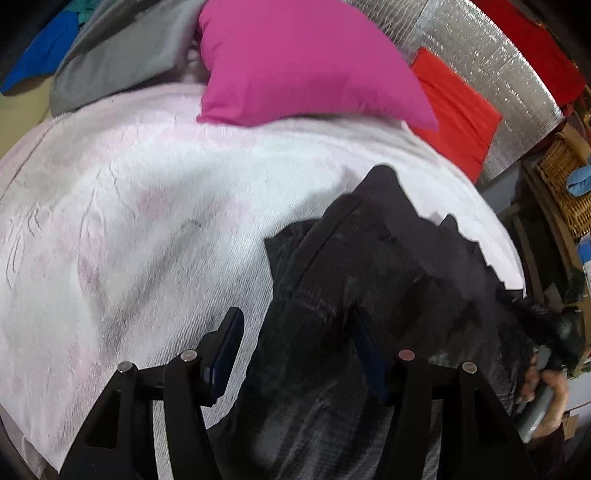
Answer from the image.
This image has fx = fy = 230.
Query: Give the pixel coordinates of a red cushion. If it isn't there, say "n/a".
Result: 458,110
Query: Which is at a greater distance from the camera, the surface at 142,156 or the magenta pillow at 303,62? If it isn't there, say "n/a".
Result: The magenta pillow at 303,62
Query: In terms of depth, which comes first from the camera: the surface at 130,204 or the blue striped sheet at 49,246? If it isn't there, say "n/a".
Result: n/a
Query: What depth does the camera see the surface at 238,144 at?
Result: About 22.9 centimetres
Query: Which one is closer up, the surface at 412,139 or the pale pink blanket at 147,221? If it isn't there, say "n/a".
Result: The pale pink blanket at 147,221
